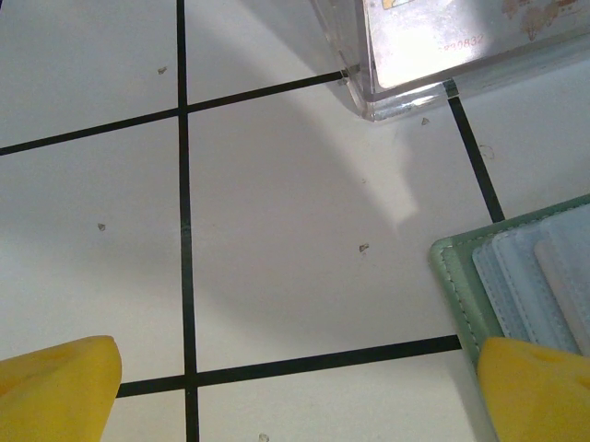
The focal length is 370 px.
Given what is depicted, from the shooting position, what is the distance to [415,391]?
9.8 centimetres

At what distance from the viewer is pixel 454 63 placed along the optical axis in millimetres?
120

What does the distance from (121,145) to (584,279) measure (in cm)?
15.9

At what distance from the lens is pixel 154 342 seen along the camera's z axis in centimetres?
11.4

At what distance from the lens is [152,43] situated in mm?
161

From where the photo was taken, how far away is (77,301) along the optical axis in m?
0.123

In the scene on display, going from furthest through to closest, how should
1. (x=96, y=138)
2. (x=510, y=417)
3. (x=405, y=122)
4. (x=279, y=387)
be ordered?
(x=96, y=138), (x=405, y=122), (x=279, y=387), (x=510, y=417)

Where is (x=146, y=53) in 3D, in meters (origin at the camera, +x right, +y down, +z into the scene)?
(-0.065, -0.075, 0.160)

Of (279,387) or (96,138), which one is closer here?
(279,387)

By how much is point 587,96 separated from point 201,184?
134mm

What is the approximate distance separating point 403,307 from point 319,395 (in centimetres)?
3.5

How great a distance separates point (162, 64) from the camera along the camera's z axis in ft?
0.511

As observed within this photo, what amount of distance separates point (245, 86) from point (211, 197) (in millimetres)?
49

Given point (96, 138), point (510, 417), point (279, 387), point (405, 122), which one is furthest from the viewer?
point (96, 138)

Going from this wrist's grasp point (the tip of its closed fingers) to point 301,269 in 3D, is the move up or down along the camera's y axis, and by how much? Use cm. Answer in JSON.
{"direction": "up", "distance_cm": 2.0}

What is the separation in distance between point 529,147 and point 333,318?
0.274ft

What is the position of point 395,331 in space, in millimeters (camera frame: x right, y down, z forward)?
(29, 31, 104)

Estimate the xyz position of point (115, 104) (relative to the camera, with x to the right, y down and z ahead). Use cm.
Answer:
(-7.5, -5.0, 15.2)

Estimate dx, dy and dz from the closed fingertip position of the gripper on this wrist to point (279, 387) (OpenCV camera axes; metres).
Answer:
(-0.005, 0.013, 0.010)

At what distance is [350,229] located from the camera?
0.117m

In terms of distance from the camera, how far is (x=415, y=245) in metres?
0.112

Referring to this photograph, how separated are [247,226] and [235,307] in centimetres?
2.7

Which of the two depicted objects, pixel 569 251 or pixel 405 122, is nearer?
pixel 569 251

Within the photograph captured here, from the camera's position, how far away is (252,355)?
108 millimetres

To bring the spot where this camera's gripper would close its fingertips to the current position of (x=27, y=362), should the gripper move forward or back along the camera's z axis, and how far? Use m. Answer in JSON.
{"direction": "back", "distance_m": 0.018}

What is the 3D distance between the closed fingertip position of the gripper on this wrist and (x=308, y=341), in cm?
1.4
